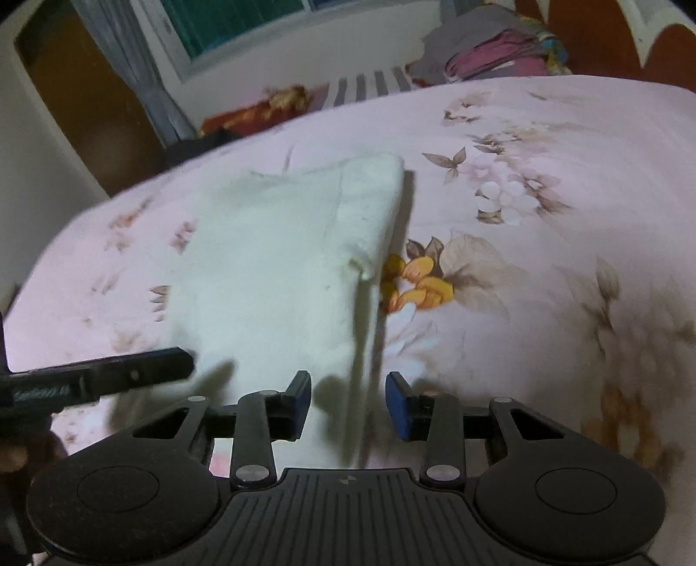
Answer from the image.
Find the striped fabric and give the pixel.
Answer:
x=370, y=85
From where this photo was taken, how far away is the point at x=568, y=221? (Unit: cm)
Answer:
21.1 centimeters
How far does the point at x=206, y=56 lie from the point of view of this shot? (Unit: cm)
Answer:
133.2 centimeters
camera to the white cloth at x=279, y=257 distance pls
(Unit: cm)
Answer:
21.2 centimeters
